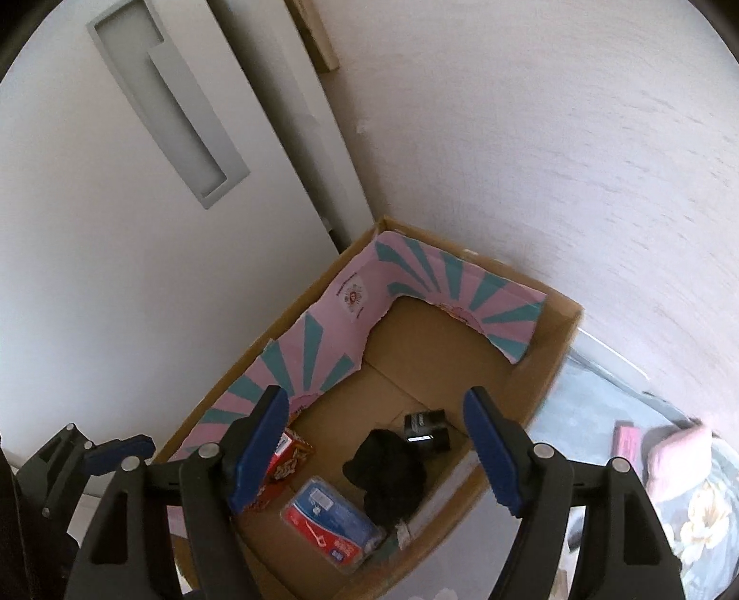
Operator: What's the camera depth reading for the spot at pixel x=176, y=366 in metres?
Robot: 0.222 m.
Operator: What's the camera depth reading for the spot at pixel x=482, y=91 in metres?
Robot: 0.118 m.
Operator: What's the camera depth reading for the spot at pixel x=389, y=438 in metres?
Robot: 0.201 m.
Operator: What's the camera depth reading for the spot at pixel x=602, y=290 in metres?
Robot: 0.145 m.
